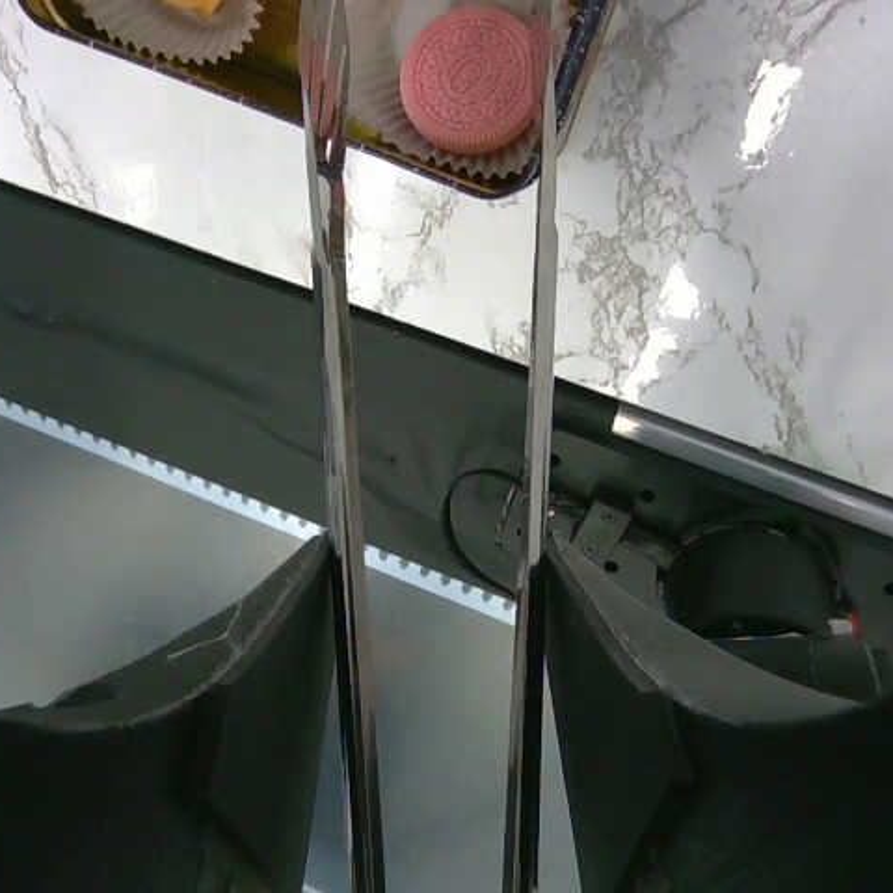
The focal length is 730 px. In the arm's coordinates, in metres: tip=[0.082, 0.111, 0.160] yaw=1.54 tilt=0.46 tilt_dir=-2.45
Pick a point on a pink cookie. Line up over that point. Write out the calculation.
Pink cookie: at (473, 79)
Spot straight below the gripper: (566, 311)
Error right in the image ≈ -0.028 m
Error up in the image ≈ 0.080 m
Image right, in the arm's axes = (cos(yaw), sin(yaw)) = (cos(1.54), sin(1.54)) = (0.031, 1.000)
Image up, in the arm's axes = (-sin(yaw), cos(yaw)) = (-1.000, 0.031)
Move = error right × image right + error up × image up = -0.028 × (0.031, 1.000) + 0.080 × (-1.000, 0.031) = (-0.081, -0.026) m
Target = tip + move = (0.082, 0.111) + (-0.081, -0.026) = (0.001, 0.085) m
Distance to move = √((-0.081)² + (-0.026)²) = 0.085 m
Lined up before the move (within 0.02 m)? 0.085 ≥ 0.02, so no
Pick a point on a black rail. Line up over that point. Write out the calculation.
Black rail: at (134, 317)
Spot straight below the gripper: (566, 311)
Error right in the image ≈ -0.195 m
Error up in the image ≈ -0.021 m
Image right, in the arm's axes = (cos(yaw), sin(yaw)) = (cos(1.54), sin(1.54)) = (0.031, 1.000)
Image up, in the arm's axes = (-sin(yaw), cos(yaw)) = (-1.000, 0.031)
Move = error right × image right + error up × image up = -0.195 × (0.031, 1.000) + (-0.021) × (-1.000, 0.031) = (0.015, -0.196) m
Target = tip + move = (0.082, 0.111) + (0.015, -0.196) = (0.097, -0.085) m
Distance to move = √(0.015² + (-0.196)²) = 0.197 m
Lined up before the move (within 0.02 m)? 0.197 ≥ 0.02, so no
